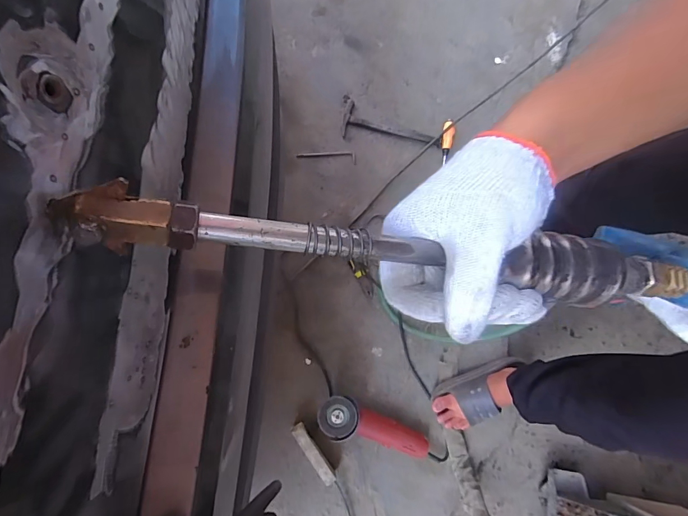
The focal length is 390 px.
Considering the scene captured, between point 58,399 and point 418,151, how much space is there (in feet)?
3.69

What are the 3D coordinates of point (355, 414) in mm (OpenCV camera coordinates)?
(27, 376, 944)

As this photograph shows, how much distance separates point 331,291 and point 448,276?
862 millimetres

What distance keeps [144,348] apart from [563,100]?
1.011ft

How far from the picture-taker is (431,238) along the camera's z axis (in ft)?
0.78

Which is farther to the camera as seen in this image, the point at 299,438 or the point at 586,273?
the point at 299,438

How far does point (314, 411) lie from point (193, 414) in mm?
839

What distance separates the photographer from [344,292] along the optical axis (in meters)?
1.08

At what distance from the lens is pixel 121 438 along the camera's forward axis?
21.5cm

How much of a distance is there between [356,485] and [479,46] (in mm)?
1328

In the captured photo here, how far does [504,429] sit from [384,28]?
1.23m

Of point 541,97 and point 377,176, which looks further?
point 377,176

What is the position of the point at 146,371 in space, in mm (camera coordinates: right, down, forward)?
(-125, 71, 238)

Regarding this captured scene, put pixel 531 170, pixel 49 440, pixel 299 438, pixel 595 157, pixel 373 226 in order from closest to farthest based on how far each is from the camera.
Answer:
pixel 49 440
pixel 531 170
pixel 595 157
pixel 299 438
pixel 373 226

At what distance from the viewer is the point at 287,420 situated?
101.8 centimetres

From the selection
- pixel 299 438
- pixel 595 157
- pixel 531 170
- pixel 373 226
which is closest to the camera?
pixel 531 170

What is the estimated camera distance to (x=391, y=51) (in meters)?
1.25

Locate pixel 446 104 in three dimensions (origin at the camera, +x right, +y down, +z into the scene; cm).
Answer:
(31.0, -47.1, 122.2)

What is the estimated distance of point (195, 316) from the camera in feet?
0.93

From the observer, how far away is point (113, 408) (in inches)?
8.10

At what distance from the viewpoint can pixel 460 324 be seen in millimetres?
214

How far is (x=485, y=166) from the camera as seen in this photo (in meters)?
0.23

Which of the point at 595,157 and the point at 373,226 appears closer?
the point at 595,157
